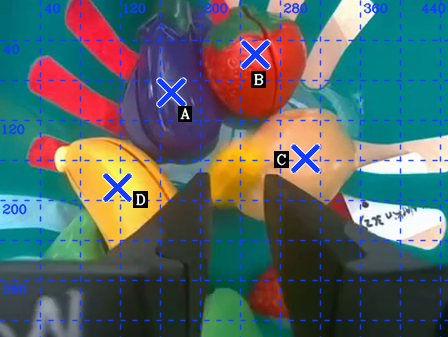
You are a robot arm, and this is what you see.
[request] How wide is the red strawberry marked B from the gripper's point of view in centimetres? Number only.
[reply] 4.4
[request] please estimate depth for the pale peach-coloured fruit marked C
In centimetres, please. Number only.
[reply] 13.6
